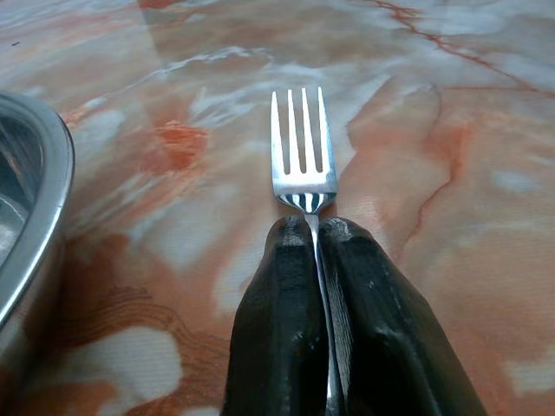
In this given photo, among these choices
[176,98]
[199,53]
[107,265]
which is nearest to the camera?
[107,265]

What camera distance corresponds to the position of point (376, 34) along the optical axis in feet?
0.768

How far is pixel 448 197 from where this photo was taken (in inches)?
4.83

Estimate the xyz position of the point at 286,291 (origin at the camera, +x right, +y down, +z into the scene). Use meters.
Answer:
(0.002, 0.017, 0.065)

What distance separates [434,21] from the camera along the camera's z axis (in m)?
0.240

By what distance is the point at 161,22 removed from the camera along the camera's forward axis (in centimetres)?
31.5

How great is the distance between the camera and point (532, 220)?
0.112m

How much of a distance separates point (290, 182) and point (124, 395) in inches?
3.38

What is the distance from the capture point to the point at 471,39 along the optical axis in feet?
0.697

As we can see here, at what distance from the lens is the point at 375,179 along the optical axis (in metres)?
0.132

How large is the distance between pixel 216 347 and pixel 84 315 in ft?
0.146

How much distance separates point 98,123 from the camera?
0.631 ft

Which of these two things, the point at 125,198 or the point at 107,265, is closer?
the point at 107,265

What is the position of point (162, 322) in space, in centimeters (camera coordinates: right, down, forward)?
(-3.3, 3.6, 10.2)

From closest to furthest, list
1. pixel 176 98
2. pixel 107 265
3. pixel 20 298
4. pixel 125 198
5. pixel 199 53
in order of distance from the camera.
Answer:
pixel 20 298 < pixel 107 265 < pixel 125 198 < pixel 176 98 < pixel 199 53

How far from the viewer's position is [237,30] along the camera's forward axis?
272mm

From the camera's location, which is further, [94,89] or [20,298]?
[94,89]

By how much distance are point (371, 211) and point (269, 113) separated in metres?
0.081

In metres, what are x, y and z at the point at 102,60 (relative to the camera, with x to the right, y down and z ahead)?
(-0.131, -0.109, 0.265)

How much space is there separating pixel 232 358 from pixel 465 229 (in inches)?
3.49

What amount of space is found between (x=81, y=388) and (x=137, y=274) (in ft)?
0.116

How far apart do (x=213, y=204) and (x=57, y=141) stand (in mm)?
55
